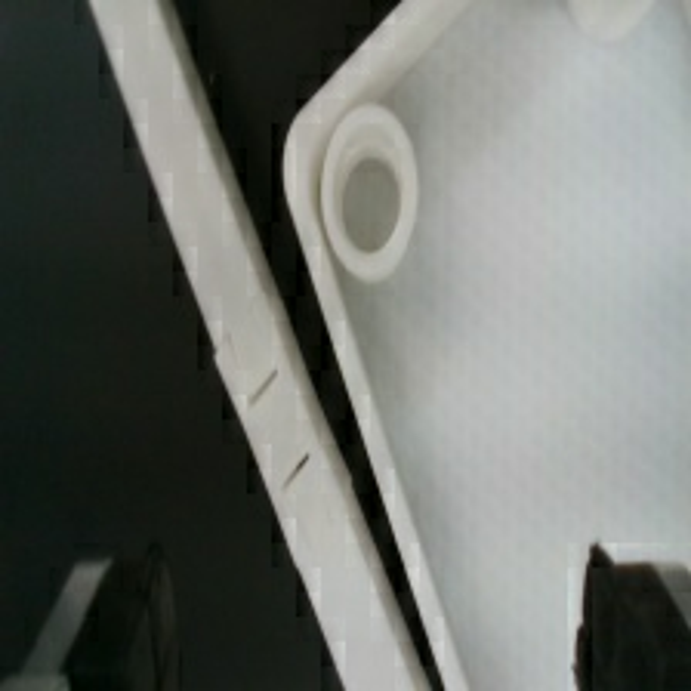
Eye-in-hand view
estimated depth of the point at (603, 442) (millimetres):
191
relative depth the point at (180, 439) wrt the point at (300, 532) (millimetres):
29
depth to the point at (541, 192) (millimetres):
191
